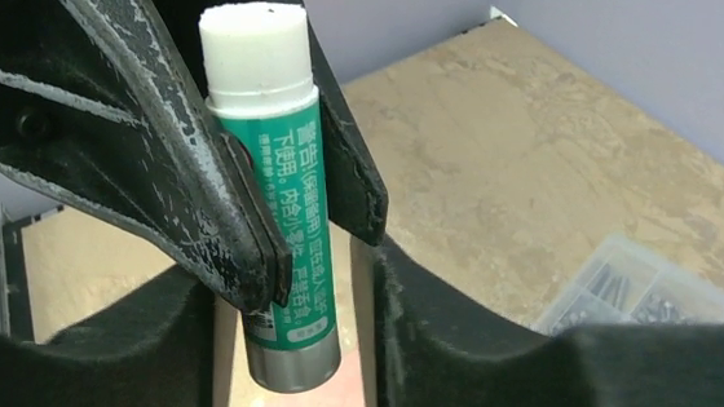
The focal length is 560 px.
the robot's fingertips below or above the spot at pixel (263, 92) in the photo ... below
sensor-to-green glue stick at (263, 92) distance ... 9.1 centimetres
